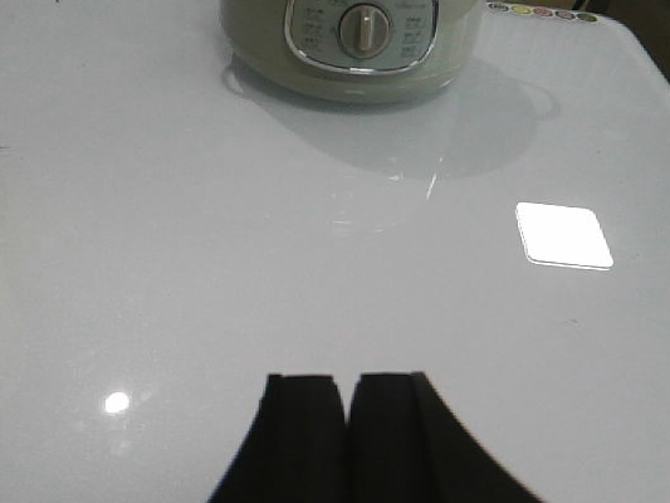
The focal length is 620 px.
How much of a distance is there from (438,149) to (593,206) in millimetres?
136

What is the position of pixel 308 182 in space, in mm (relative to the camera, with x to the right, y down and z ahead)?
(-21, -54, 483)

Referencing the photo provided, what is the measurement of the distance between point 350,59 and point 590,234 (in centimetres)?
23.3

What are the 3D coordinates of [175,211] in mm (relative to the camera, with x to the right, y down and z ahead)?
(-114, -28, 442)

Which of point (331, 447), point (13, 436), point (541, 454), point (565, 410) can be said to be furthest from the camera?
point (565, 410)

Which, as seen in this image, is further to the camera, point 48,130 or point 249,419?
point 48,130

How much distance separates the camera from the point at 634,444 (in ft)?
1.133

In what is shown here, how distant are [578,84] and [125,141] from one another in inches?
18.06

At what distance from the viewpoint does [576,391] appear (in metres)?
0.366

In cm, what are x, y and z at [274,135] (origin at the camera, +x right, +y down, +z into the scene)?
(-5.1, -9.9, 52.6)

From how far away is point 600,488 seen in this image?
324 mm

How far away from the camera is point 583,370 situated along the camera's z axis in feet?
1.238

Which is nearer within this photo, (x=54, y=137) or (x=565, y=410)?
(x=565, y=410)

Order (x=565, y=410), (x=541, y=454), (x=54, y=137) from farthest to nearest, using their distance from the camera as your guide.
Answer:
1. (x=54, y=137)
2. (x=565, y=410)
3. (x=541, y=454)

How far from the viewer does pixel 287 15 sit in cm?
49.4

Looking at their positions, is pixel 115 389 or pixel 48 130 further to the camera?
pixel 48 130

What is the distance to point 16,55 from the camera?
0.573 meters

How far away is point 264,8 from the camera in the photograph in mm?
506

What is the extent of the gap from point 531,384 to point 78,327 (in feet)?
0.875

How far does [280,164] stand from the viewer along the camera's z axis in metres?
0.498

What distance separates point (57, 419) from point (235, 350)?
0.098 metres

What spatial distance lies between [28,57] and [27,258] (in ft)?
0.877

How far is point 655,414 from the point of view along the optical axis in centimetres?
36.1
